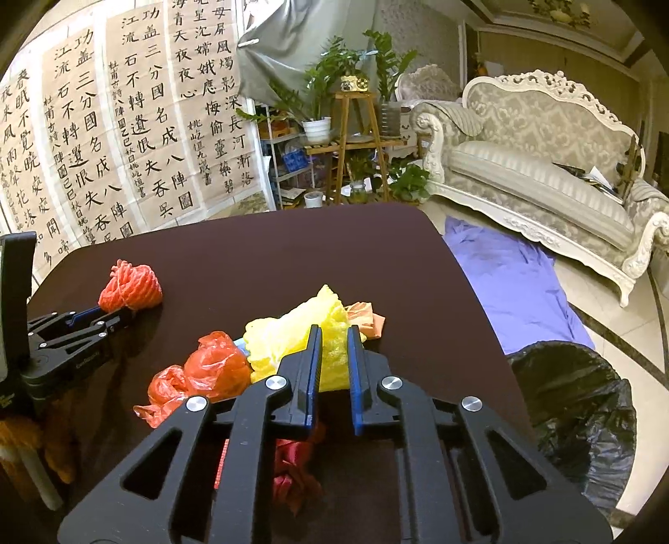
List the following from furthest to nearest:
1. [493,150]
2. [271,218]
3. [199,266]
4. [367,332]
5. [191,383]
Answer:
[493,150], [271,218], [199,266], [367,332], [191,383]

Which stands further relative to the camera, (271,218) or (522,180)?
(522,180)

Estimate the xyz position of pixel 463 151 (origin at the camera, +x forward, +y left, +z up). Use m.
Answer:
(1.281, -0.761, 0.708)

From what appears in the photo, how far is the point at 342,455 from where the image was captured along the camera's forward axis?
0.122m

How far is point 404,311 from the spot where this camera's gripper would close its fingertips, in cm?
9.3

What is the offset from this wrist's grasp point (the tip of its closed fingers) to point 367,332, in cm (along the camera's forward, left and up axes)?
(4.8, -2.1, -0.7)

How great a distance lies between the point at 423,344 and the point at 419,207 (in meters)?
1.625

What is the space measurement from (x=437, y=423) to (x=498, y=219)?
63.32 inches

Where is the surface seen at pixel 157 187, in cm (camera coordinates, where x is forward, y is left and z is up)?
(85.1, 74.9, 34.8)

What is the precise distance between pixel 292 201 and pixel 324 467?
1.504 m

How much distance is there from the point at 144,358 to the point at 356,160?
140.4 cm

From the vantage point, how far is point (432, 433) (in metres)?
0.055

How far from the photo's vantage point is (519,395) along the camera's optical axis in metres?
0.132

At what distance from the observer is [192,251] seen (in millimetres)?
295

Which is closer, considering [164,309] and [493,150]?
[164,309]

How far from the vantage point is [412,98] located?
242.9 centimetres

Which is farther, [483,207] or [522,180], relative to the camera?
[483,207]

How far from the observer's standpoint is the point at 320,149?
3.970 feet

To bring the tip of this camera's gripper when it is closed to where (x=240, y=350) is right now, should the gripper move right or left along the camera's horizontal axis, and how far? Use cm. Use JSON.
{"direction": "left", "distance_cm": 5.6}

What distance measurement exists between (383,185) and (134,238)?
4.377 ft

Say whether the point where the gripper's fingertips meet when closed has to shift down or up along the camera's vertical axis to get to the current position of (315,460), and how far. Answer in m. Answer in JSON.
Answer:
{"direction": "down", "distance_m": 0.073}

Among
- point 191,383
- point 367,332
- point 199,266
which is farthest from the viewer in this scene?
point 199,266

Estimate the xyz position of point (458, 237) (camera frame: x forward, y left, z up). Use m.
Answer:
(1.337, -0.690, 0.186)

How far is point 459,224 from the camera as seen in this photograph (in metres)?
1.440

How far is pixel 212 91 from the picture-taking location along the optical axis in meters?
0.803

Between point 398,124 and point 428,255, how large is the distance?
1308 mm

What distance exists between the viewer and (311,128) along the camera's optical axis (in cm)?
117.8
